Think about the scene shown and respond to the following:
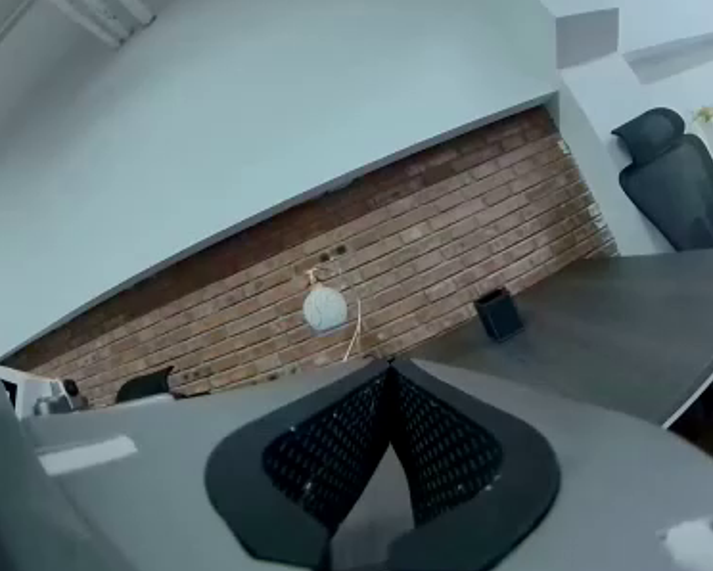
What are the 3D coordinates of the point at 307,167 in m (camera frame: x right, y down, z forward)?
(-0.180, -0.406, 0.954)

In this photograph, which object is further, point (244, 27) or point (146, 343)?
point (146, 343)

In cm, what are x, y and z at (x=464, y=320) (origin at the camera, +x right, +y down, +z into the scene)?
(39.9, 14.3, 104.5)

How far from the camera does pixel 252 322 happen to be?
1.157 metres

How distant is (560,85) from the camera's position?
770 mm

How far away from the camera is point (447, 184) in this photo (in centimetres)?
102.2

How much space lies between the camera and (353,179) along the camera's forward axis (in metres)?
1.004

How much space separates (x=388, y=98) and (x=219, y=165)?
0.690 metres

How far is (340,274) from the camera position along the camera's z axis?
1098 millimetres

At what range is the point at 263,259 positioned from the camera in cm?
113.6

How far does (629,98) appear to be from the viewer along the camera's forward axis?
0.689m

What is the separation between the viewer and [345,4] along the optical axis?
2.944 feet

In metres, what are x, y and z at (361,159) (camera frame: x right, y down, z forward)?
(0.010, -0.428, 0.928)

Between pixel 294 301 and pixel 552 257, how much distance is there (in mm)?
1029

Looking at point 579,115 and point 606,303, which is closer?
point 606,303

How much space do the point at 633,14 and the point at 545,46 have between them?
0.851m

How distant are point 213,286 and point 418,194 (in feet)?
2.991

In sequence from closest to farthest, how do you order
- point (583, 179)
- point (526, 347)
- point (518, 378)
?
point (518, 378)
point (526, 347)
point (583, 179)

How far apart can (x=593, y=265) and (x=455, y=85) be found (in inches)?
33.13

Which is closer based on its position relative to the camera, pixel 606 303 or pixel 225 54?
pixel 606 303

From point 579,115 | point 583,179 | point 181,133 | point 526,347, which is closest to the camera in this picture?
point 526,347

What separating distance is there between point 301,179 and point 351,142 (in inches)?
8.61

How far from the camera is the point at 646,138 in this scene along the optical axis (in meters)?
0.597
